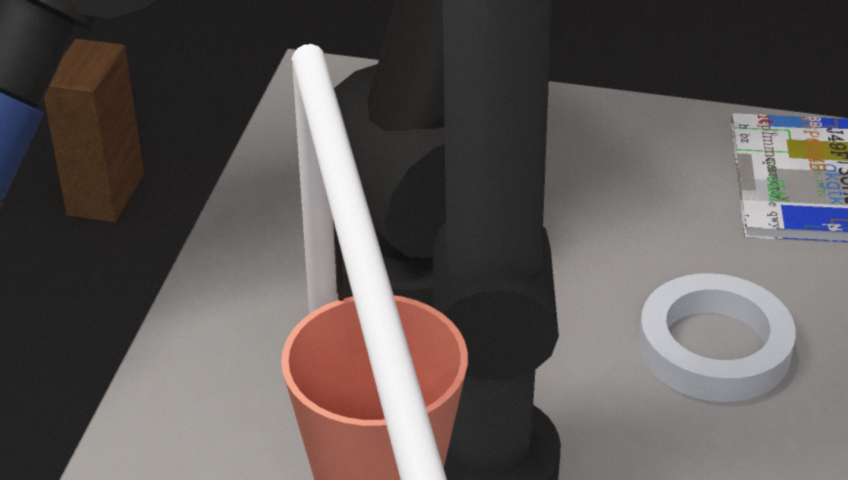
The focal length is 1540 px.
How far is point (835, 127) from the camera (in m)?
1.341
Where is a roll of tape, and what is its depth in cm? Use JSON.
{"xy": [709, 371], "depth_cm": 109.5}
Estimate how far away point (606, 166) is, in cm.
131.8
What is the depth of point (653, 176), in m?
1.307
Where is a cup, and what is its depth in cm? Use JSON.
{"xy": [350, 388], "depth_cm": 70.5}
